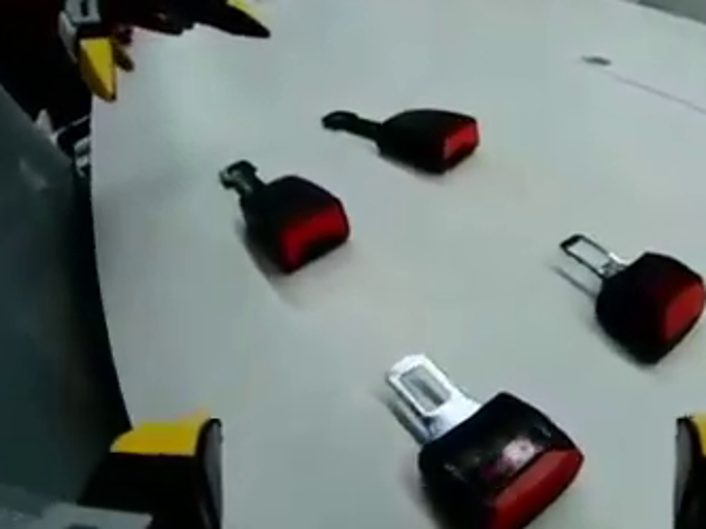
Question: Which object, the spot at pixel (194, 266) or the spot at pixel (358, 15), has more distance to the camera?
a) the spot at pixel (358, 15)
b) the spot at pixel (194, 266)
Answer: a) the spot at pixel (358, 15)

Question: From where the camera is, is the spot at pixel (398, 41) the more distant one compared to the spot at pixel (292, 304)?
a) No
b) Yes
Answer: b) Yes

Question: Depth estimate for the spot at pixel (92, 391), please.
a) 48.5 cm
b) 23.4 cm
Answer: b) 23.4 cm

Question: I wonder if the spot at pixel (88, 330) is further away from the camera than the spot at pixel (641, 379).
a) No
b) Yes
Answer: b) Yes

